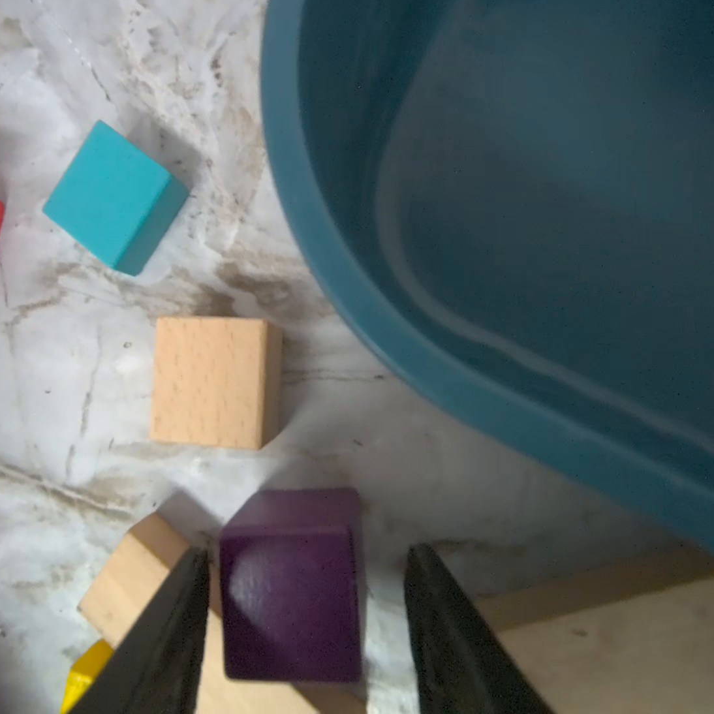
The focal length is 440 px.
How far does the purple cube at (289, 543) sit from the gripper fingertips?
approx 1.5cm

